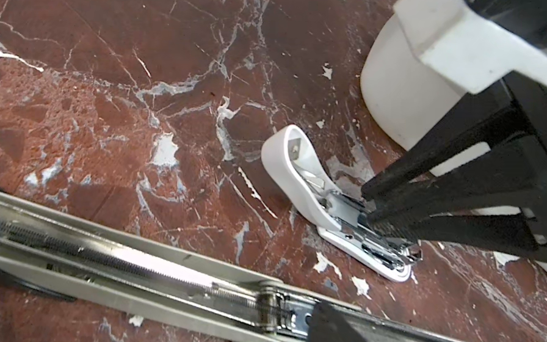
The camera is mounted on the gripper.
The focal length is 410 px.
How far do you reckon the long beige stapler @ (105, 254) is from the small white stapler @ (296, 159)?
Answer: Around 11.4 centimetres.
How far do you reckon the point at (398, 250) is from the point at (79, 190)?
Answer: Around 18.2 centimetres.
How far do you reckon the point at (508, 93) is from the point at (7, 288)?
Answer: Around 21.9 centimetres.
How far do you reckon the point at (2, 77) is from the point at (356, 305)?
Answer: Around 21.4 centimetres.
